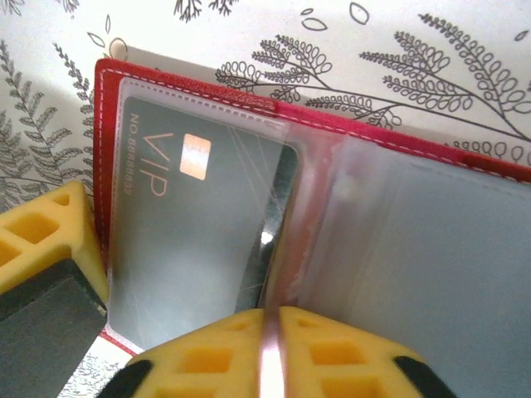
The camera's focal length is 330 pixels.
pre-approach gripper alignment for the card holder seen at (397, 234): 30 millimetres to the right, then 31 millimetres up.
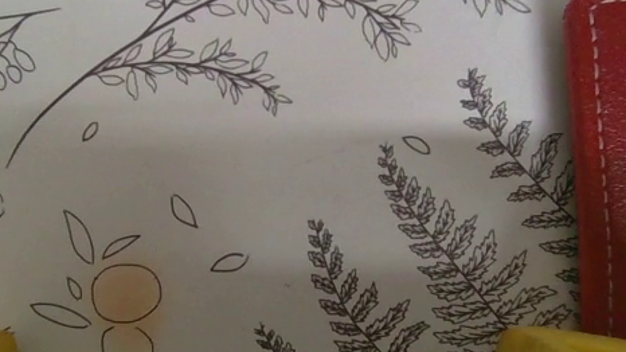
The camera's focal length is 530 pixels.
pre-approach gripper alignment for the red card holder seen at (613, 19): 54 millimetres to the right, then 55 millimetres up.
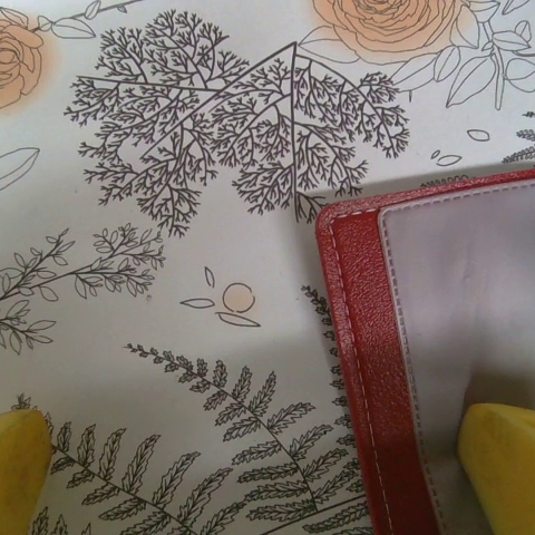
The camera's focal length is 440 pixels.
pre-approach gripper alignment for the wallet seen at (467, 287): 45 millimetres to the right, then 27 millimetres up.
